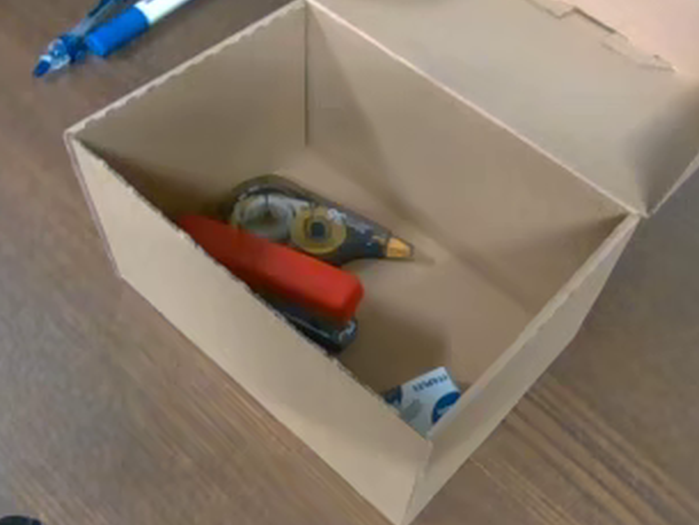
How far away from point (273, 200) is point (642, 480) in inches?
9.05

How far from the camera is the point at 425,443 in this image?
9.61 inches

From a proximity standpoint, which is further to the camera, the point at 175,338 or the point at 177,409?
the point at 175,338

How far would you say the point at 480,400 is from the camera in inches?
10.04

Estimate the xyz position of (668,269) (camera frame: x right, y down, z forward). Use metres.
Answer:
(0.177, 0.004, 0.399)

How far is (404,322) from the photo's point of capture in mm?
373

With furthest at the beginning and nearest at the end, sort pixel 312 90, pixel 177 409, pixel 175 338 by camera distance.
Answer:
pixel 312 90, pixel 175 338, pixel 177 409

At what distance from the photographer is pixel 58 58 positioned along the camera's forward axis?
0.468 metres

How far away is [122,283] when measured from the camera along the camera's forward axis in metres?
0.384

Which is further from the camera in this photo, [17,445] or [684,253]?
[684,253]

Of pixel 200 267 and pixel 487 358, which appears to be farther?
pixel 487 358

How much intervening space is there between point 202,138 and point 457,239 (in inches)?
5.41

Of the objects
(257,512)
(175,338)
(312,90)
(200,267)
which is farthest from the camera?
(312,90)

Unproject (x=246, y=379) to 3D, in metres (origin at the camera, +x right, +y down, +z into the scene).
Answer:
(-0.046, 0.054, 0.343)

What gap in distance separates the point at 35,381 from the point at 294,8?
0.693 feet

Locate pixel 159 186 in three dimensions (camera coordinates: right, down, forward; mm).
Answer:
(-89, -35, 360)

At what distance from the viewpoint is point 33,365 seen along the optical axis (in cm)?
35.7

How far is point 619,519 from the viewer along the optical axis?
0.319 metres

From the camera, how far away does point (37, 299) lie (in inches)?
14.86

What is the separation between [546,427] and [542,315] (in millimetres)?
104

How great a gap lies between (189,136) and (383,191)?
112 millimetres

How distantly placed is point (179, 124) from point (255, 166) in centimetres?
7.2

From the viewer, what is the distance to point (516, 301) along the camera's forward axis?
38.2 cm
